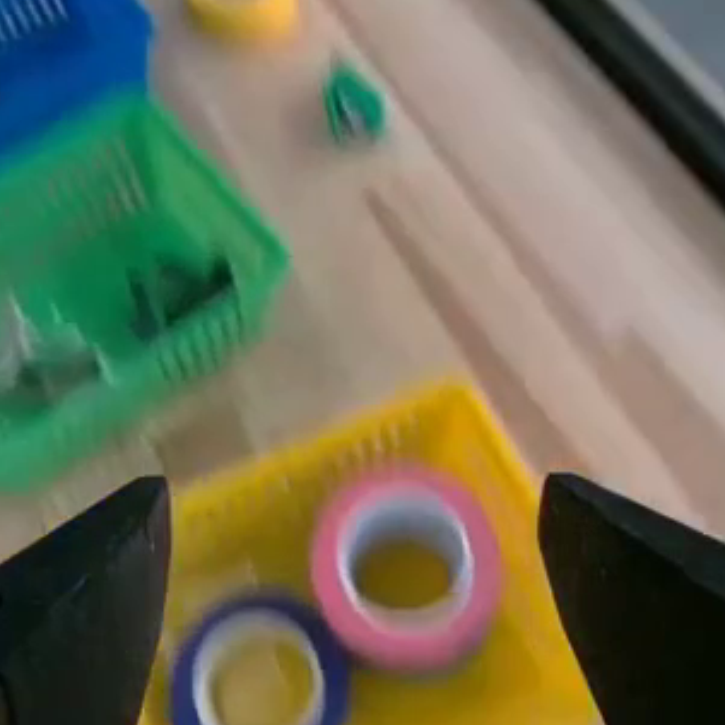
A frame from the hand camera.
Getting the pink tape roll to the blue bin @ column 15, row 6 means moving it which way on screen, right or left? left
Picture-wise, does getting the pink tape roll to the blue bin @ column 15, row 6 require moving it down or up? up
Quick one: the pink tape roll wider than 0.9 inches? Return a boolean. true
Suppose the pink tape roll doesn't move. Would the blue bin @ column 15, row 6 have to travel farther from the camera or closer to the camera to reach it? closer
